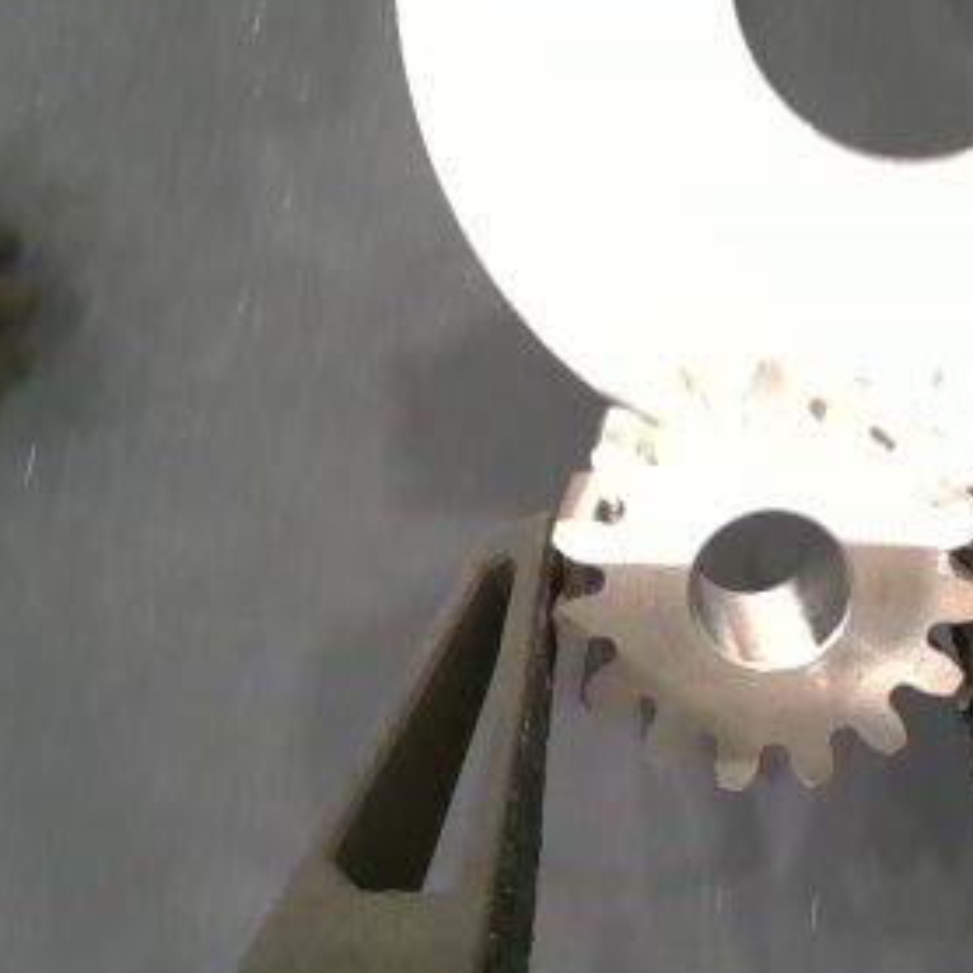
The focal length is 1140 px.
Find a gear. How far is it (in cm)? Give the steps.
Position in the image: (764, 491)
Edges: (761, 369), (780, 743)
Apparent size = √((780 − 761)² + (743 − 369)²) = 374 px
Real size ≈ 3.6 cm
Depth = focal length × real size ÷ apparent size = 1140 × 3.6 ÷ 374 = 11.0 cm
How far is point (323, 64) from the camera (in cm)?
15.4
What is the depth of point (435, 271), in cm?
16.1
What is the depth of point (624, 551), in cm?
10.6
